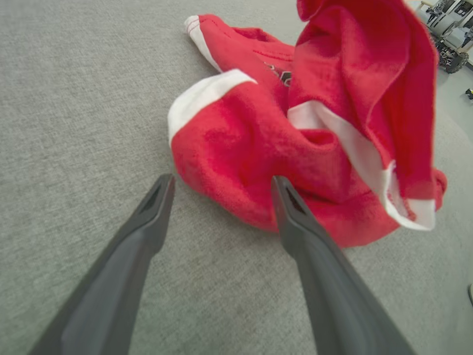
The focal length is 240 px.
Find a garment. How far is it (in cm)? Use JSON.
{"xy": [311, 114], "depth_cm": 10.9}
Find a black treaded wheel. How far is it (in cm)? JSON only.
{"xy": [459, 60], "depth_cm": 199.4}
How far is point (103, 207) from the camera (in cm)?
10.5
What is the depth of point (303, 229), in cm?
7.6
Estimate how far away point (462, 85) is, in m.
2.023
